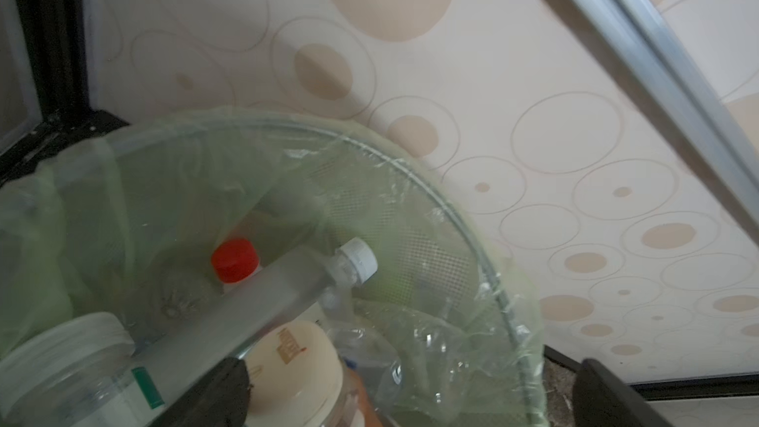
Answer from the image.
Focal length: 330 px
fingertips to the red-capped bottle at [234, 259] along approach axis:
6 inches
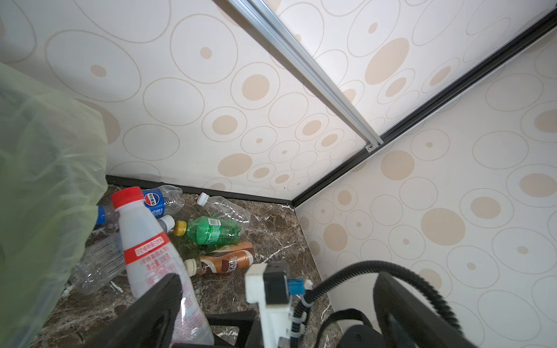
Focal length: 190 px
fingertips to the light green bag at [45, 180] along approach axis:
2 inches
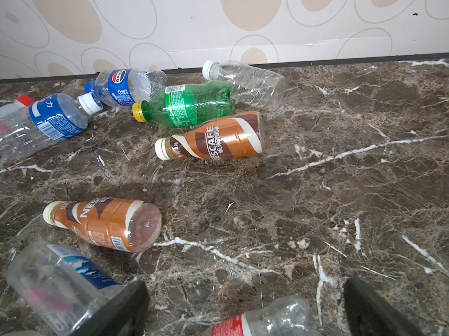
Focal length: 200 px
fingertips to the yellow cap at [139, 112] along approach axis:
11 inches
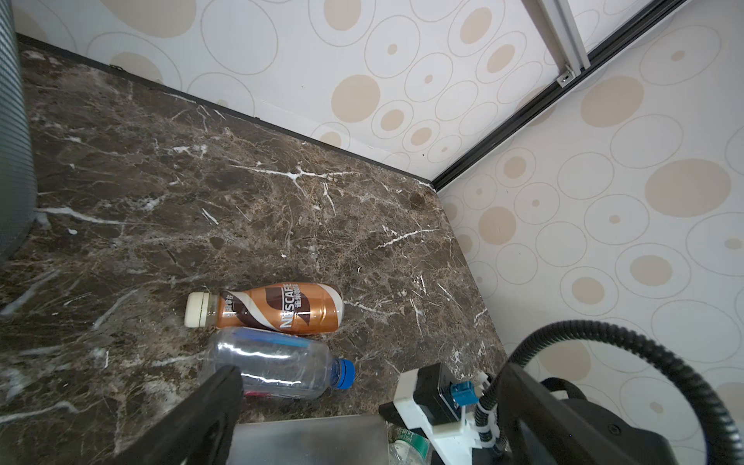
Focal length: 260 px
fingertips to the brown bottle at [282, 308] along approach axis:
6 inches
